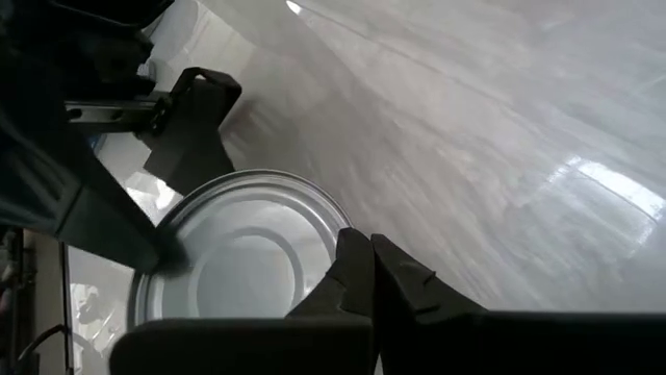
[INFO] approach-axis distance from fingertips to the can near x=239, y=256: 11 mm
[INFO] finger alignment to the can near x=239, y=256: 46 mm left and 11 mm down
